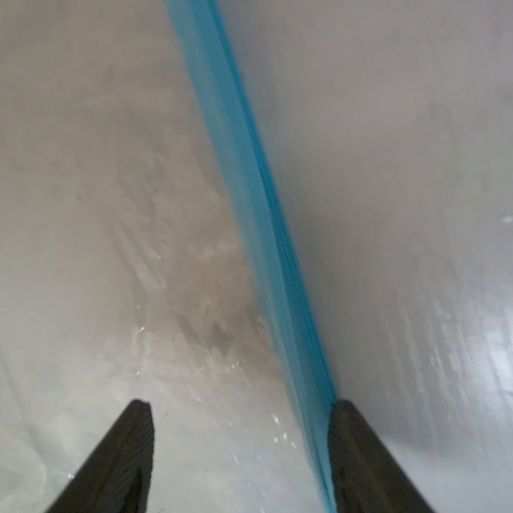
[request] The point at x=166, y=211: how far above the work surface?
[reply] It's 0.0 cm up.
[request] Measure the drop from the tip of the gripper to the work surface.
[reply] The drop is 1.6 cm.
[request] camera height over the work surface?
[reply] It's 8.8 cm up.
